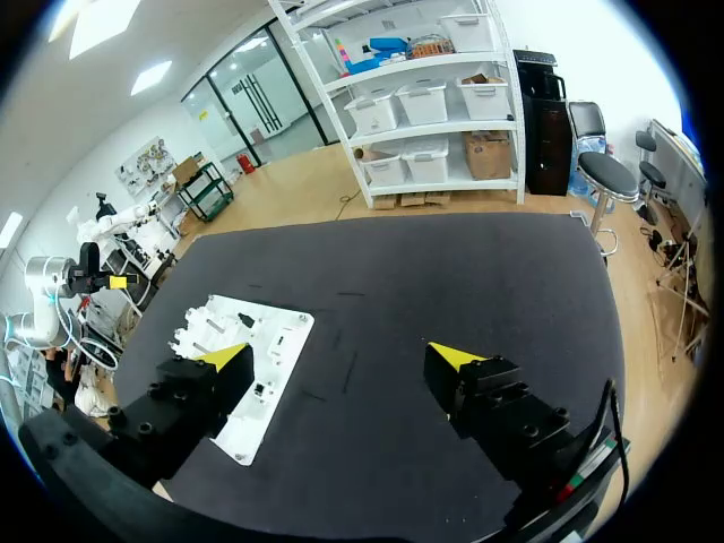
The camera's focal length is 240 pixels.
Estimate the camera's range to the point at (x=224, y=149). (in centimeters)
=> 338.4
The board located at (x=284, y=341): more than 62 cm from the lens or not? Answer yes or no.
=> no
Less than 60 cm from the camera: is that where the point at (x=437, y=282) is? Answer yes or no.
=> yes
